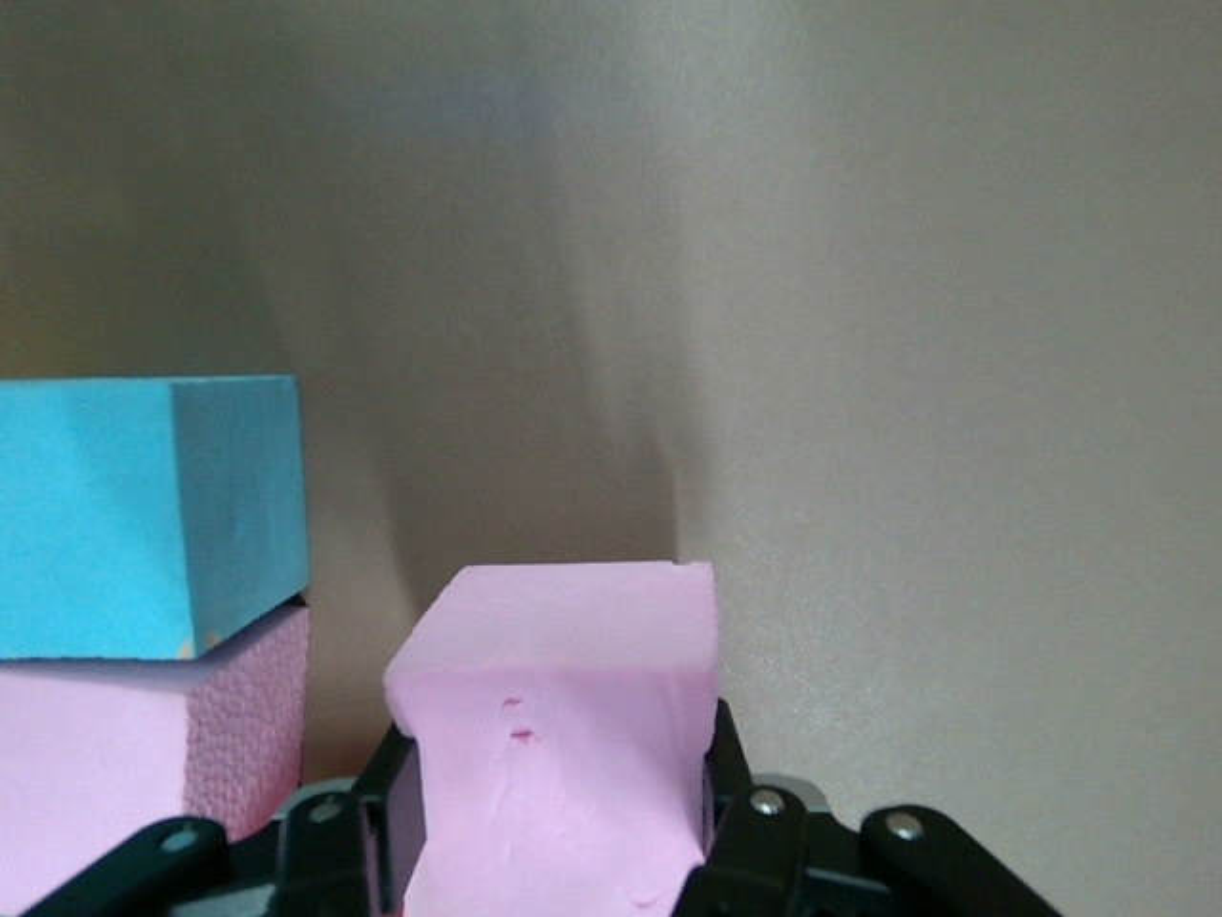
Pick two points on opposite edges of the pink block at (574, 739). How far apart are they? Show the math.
True size ≈ 5.5 cm
Endpoints: (417, 739), (711, 739)
Apparent size = 711 - 417 = 294 px
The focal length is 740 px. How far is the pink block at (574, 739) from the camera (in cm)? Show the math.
Depth = focal length * true size / apparent size = 740 * 5.5 / 294 = 13.8 cm
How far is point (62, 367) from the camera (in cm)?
21.2
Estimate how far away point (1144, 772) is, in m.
0.218
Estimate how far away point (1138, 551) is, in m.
0.209
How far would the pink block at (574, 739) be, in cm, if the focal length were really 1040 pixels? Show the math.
Depth = focal length * true size / apparent size = 1040 * 5.5 / 294 = 19.5 cm
